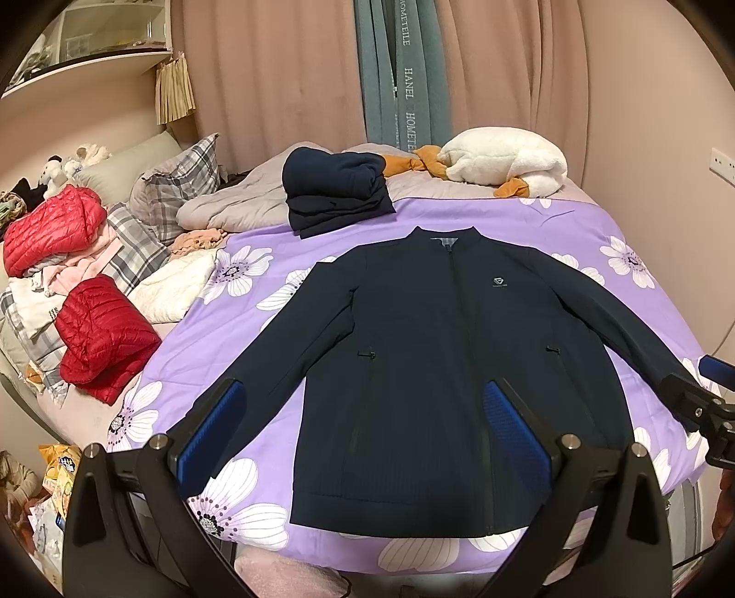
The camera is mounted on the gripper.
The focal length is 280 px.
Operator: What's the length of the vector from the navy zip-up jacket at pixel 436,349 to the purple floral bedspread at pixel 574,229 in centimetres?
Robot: 67.7 cm.
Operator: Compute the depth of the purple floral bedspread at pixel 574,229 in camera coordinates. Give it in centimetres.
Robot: 70.1 cm.
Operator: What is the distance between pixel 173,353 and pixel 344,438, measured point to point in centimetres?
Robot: 41.6 cm.
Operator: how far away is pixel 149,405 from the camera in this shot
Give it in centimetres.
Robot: 38.9 cm.
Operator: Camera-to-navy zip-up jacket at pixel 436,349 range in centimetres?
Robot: 44.8 cm.
